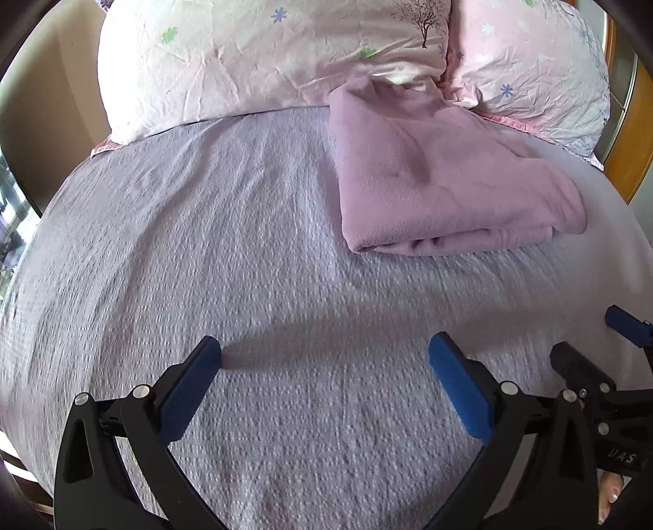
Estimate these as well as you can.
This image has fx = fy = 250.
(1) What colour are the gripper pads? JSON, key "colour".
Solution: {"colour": "blue"}
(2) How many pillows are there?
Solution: Two pillows
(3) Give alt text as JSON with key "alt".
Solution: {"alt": "Black robot grippers with blue pads over a bed with a folded pink blanket and patterned pillows"}
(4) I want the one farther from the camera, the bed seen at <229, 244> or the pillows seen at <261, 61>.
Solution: I think the pillows.
